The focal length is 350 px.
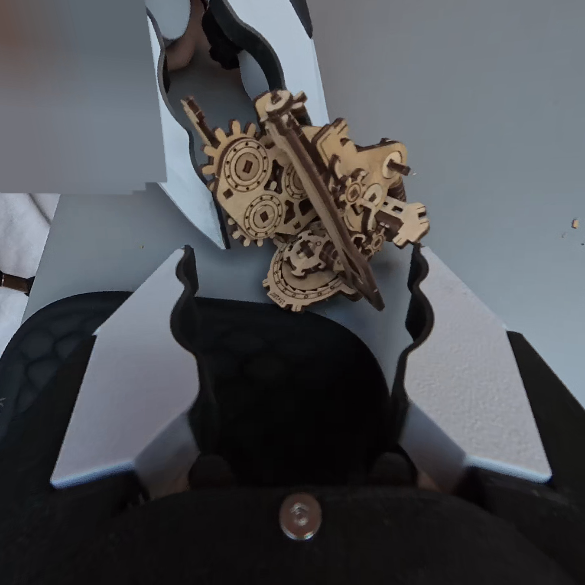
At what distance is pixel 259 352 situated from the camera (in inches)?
5.83

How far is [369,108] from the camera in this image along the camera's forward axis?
0.185 meters

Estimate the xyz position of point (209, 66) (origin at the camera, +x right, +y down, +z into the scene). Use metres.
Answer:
(-0.050, -0.140, 0.209)

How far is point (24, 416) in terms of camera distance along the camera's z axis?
7.3 centimetres

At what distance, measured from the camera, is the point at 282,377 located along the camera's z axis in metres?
0.145

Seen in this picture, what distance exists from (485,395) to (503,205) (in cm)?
12.7

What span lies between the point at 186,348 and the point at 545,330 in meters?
0.147

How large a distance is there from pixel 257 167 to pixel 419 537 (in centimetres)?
11.4

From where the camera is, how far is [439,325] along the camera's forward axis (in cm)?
8.9

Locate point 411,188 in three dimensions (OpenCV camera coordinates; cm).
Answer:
(6.1, -5.3, 17.1)

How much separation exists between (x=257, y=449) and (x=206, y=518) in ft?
0.305

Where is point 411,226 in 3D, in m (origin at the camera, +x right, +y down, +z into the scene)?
(0.043, -0.024, 0.121)

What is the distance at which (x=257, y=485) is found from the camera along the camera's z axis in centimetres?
13.9

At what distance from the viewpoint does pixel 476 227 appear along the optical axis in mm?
162

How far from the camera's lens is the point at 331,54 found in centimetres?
19.7

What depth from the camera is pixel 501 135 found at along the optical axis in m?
0.169

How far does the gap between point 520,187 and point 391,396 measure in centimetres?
11.8
